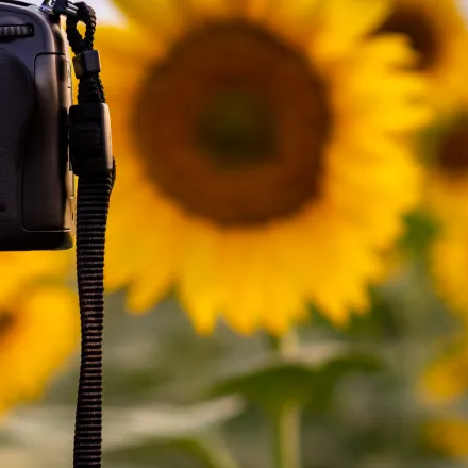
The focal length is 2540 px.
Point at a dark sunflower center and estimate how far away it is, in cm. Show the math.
Position in the image: (235, 127)
Edge pixels: (185, 37), (285, 216)
Size in the image = √((285 - 185)² + (216 - 37)²) = 205 px
Actual size ≈ 10.4 cm
Distance from the camera = focal length × actual size / size in the image = 2540 × 10.4 / 205 = 128.9 cm
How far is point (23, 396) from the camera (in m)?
1.40
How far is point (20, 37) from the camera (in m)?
0.97
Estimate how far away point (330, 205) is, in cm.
128.5
